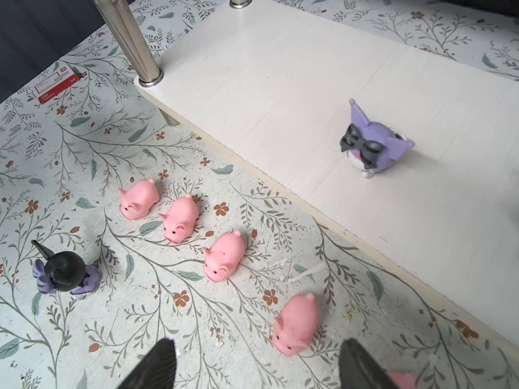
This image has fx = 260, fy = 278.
(1) Fingertips: closer than 300 mm to the pink pig at pixel (183, 214)? Return a boolean.
Solution: true
